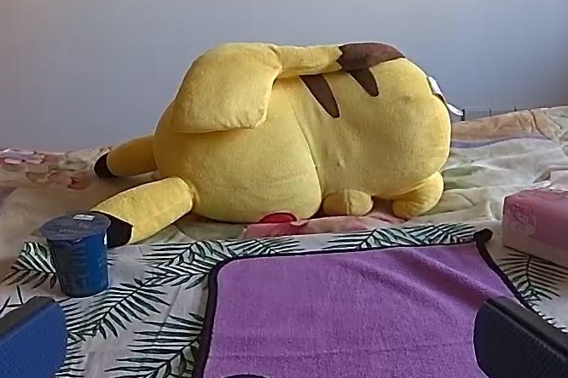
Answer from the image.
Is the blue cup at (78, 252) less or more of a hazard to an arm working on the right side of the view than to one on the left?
Less.

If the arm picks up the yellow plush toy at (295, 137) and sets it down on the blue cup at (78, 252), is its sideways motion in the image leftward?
Yes.

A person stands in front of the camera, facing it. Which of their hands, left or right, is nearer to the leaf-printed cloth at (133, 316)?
Right.

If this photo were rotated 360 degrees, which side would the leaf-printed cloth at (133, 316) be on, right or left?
Left.

